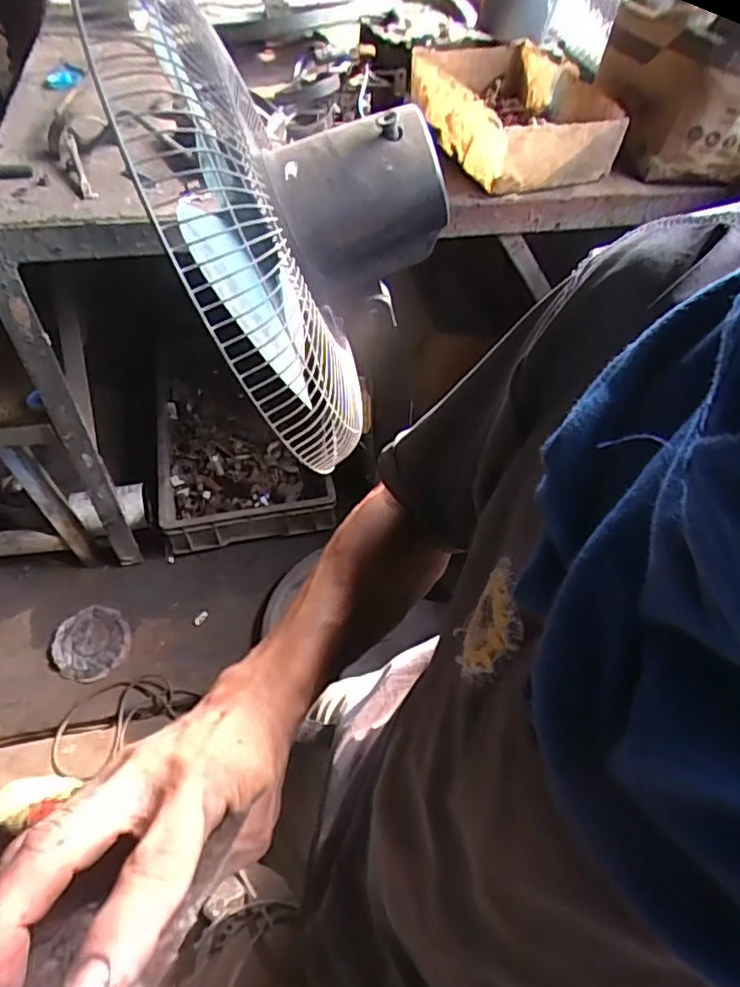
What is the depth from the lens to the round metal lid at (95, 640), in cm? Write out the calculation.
Opposite edges: (49, 646), (131, 646)
Real span parallel to the image plane ~ 16.6 cm
Span in pixels = 131 - 49 = 82 px
Focal length ~ 620 px
Depth = focal length * real span / span in pixels = 620 * 16.6 / 82 = 125.5 cm
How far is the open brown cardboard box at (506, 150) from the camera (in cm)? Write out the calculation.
Opposite edges: (425, 119), (628, 119)
Real span parallel to the image plane ~ 31.6 cm
Span in pixels = 628 - 425 = 203 px
Depth = focal length * real span / span in pixels = 620 * 31.6 / 203 = 96.5 cm
